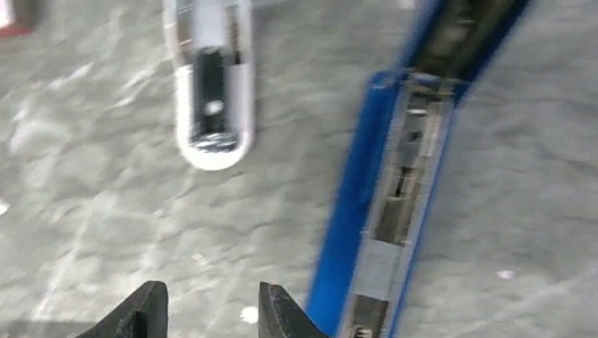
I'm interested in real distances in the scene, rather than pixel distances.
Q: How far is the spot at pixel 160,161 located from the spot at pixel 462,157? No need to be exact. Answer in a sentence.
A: The distance from the spot at pixel 160,161 to the spot at pixel 462,157 is 11 cm.
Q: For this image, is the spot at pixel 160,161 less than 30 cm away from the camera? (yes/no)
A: Yes
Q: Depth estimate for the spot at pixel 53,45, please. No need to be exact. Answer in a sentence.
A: The depth of the spot at pixel 53,45 is 22 cm.
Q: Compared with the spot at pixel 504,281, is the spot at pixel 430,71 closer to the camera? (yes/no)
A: Yes
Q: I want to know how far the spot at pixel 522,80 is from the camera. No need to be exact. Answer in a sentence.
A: The spot at pixel 522,80 lies at roughly 22 cm from the camera.
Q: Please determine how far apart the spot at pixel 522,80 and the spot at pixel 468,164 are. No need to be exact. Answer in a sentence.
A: The spot at pixel 522,80 and the spot at pixel 468,164 are 4 cm apart.
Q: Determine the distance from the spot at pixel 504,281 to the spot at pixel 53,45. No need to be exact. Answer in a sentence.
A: The estimated distance from the spot at pixel 53,45 to the spot at pixel 504,281 is 20 cm.
